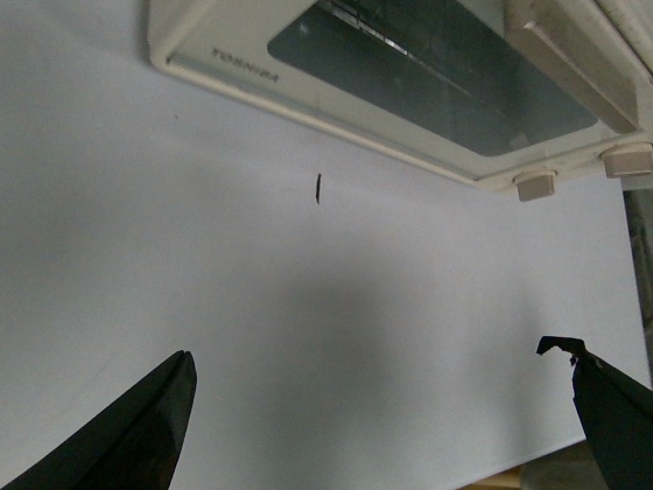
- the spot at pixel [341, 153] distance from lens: 14.1 inches.
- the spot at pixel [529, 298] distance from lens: 20.7 inches.
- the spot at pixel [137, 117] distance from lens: 10.1 inches.
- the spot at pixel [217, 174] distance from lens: 11.2 inches.
